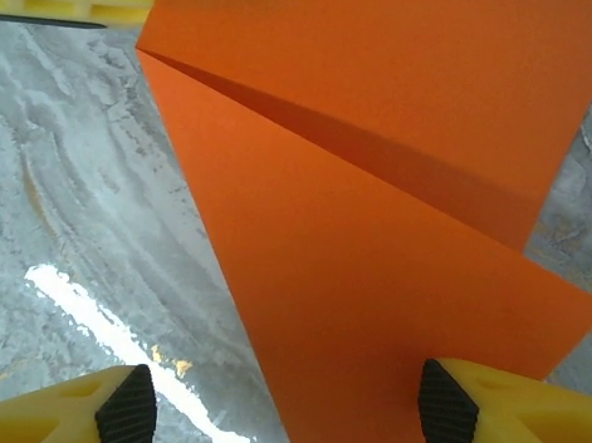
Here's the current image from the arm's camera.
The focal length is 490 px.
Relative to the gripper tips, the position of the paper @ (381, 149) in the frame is higher.
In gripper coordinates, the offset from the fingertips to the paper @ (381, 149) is 2.2 cm to the right, 3.4 cm up and 3.8 cm forward.
